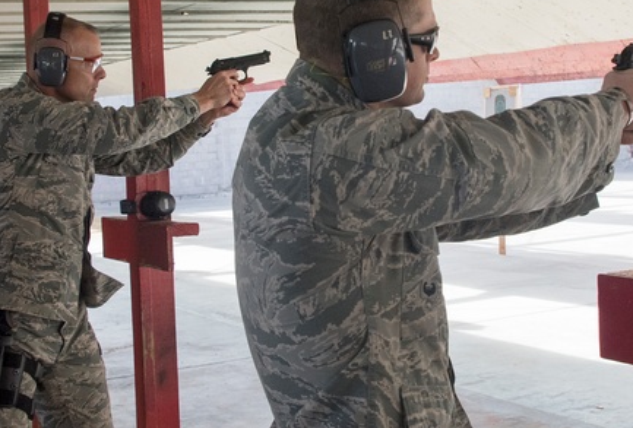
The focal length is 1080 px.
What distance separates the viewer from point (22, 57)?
9.49m

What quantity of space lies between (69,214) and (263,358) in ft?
5.52

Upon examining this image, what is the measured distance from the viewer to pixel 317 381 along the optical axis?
5.00 feet

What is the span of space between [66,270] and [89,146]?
0.43 metres

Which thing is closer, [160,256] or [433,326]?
[433,326]

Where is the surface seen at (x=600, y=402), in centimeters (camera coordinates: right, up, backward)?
(153, -102, -585)

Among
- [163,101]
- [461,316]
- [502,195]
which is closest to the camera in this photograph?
[502,195]

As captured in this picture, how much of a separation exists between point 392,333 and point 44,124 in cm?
169

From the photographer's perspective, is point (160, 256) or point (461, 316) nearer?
point (160, 256)

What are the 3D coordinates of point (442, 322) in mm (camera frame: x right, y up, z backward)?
(185, -158, -1591)

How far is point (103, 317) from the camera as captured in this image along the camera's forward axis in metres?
10.1

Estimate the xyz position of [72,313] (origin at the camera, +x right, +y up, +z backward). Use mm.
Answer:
(-700, -283, -3137)

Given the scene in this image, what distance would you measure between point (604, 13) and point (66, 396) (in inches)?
167

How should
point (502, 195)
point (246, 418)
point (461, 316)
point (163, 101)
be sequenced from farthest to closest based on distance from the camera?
point (461, 316), point (246, 418), point (163, 101), point (502, 195)

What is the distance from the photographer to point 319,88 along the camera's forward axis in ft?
5.16

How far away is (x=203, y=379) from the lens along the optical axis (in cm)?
693

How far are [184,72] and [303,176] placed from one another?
8.83 metres

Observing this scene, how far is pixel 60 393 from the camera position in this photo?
3.20 meters

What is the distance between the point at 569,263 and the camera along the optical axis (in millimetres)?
11108

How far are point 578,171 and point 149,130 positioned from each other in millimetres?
1654

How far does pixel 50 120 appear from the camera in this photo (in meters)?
2.92

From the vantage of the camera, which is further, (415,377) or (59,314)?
(59,314)

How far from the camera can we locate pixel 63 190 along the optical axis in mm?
3123
